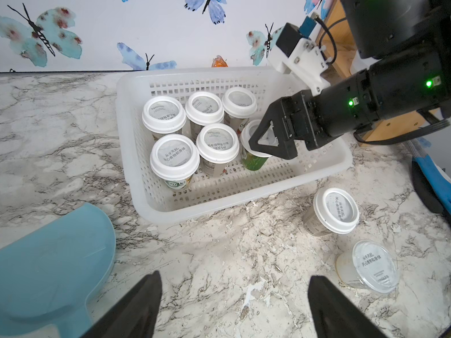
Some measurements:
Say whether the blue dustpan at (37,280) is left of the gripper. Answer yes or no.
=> Yes
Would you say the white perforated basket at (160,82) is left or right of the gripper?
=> Left
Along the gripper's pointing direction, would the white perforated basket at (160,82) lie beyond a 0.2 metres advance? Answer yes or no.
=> Yes
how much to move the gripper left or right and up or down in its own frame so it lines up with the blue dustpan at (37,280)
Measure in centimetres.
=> Left: 25.2 centimetres, then down: 13.6 centimetres
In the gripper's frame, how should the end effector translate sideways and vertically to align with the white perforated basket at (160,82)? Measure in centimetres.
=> Left: 13.2 centimetres, then up: 7.1 centimetres
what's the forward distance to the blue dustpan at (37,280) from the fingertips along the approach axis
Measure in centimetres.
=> 10.0 centimetres
